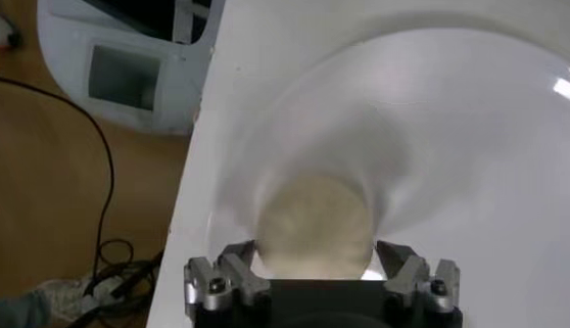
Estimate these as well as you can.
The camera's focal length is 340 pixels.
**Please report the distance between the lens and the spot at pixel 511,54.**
21.2 cm

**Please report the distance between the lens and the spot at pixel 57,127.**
108.8 cm

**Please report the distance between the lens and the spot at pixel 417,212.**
23.8 cm

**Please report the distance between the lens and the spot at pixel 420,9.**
24.5 cm

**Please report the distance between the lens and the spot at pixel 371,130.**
23.8 cm

